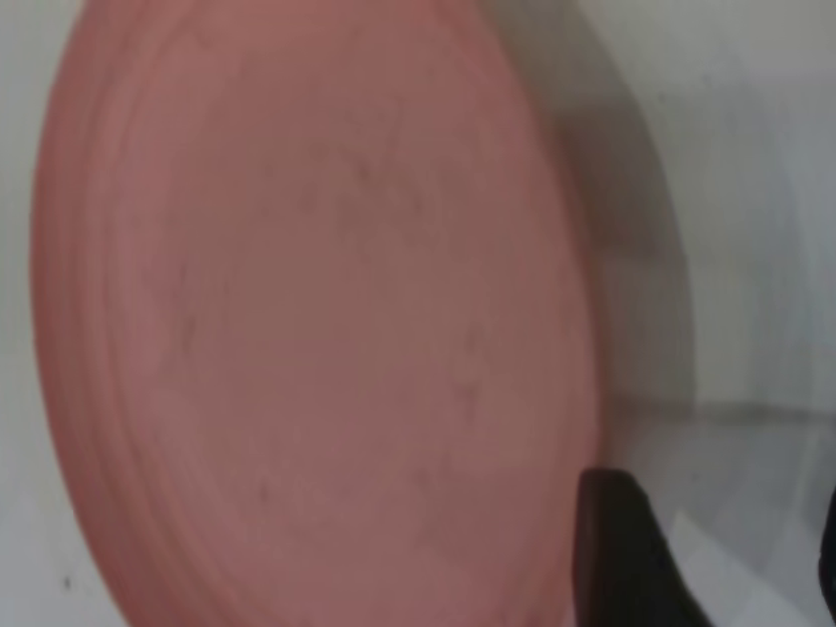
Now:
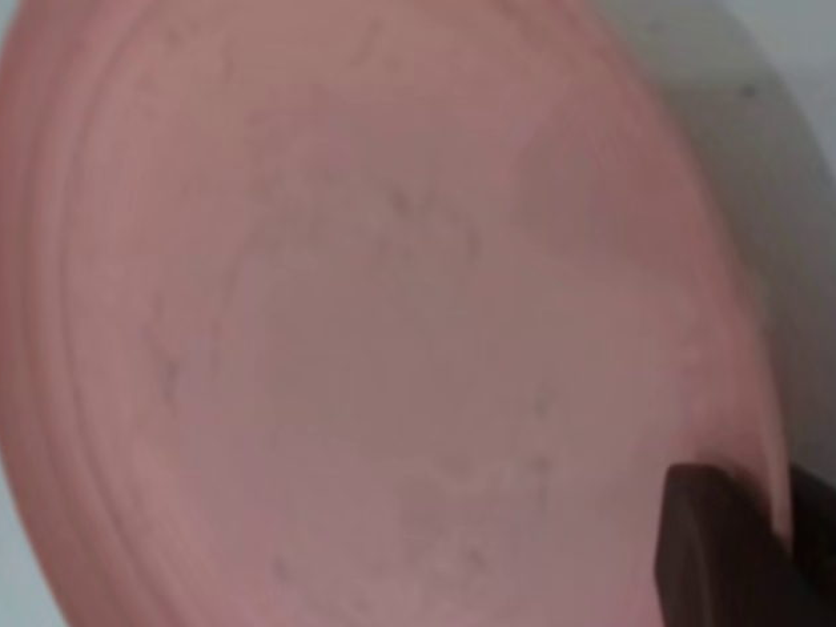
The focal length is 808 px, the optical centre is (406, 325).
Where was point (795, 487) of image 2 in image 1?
on the gripper
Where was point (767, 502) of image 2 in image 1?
on the gripper
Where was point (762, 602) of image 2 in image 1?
on the gripper
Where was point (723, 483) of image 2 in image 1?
on the gripper
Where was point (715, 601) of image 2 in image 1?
on the gripper
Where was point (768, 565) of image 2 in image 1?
on the gripper
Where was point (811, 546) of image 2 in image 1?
on the gripper
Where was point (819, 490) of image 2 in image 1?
on the gripper
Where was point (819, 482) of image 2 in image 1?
on the gripper
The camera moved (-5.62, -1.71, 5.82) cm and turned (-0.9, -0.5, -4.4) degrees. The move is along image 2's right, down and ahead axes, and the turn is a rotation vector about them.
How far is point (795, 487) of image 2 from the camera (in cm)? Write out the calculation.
In image 1: it moves with the camera, so can't triangulate
Depth by eye ≈ 11.6 cm
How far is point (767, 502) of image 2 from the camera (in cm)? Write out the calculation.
In image 1: it moves with the camera, so can't triangulate
Depth by eye ≈ 12.1 cm
